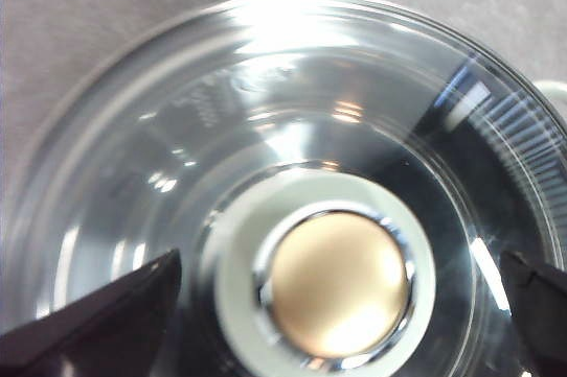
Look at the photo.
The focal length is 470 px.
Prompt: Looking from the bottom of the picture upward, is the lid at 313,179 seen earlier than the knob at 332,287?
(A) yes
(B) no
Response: B

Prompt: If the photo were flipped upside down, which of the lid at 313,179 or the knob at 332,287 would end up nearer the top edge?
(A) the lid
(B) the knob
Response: B

